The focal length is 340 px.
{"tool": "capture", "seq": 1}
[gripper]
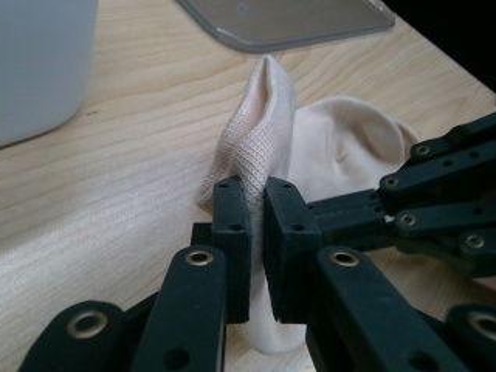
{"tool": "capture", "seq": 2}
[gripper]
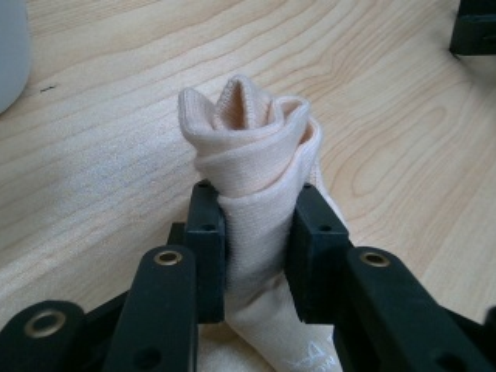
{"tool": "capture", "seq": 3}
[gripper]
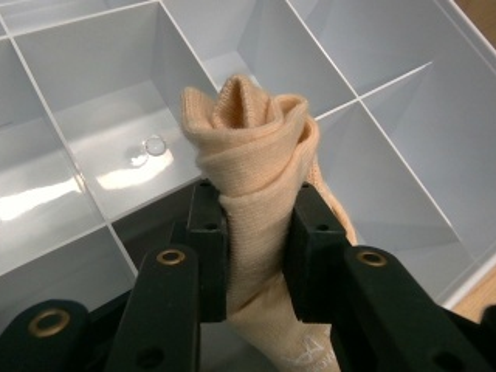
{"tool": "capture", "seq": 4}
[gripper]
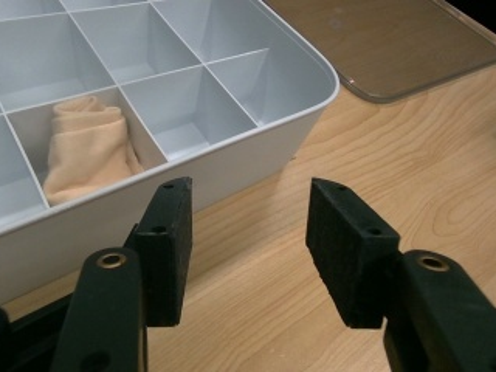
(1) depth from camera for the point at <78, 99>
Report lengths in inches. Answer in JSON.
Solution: {"result_in": 7.0}
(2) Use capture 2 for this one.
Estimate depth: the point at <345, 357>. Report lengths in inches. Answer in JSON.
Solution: {"result_in": 2.9}
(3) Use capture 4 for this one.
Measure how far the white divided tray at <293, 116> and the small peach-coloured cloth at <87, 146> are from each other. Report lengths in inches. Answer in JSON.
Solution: {"result_in": 4.4}
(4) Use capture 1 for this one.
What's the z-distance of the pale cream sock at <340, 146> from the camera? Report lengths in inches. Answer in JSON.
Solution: {"result_in": 8.0}
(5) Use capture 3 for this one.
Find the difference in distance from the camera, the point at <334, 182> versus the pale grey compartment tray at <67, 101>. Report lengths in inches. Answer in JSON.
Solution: {"result_in": 1.4}
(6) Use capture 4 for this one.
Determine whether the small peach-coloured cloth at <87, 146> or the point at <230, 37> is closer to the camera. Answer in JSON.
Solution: {"result": "small peach-coloured cloth at <87, 146>"}
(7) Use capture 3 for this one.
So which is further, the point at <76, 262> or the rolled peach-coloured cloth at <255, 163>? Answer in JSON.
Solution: {"result": "point at <76, 262>"}
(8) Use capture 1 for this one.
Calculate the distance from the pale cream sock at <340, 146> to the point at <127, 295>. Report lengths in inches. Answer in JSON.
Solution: {"result_in": 5.7}
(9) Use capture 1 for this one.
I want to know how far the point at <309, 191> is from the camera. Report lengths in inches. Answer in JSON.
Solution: {"result_in": 7.6}
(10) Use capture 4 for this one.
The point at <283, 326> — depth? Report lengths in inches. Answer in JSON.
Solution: {"result_in": 7.9}
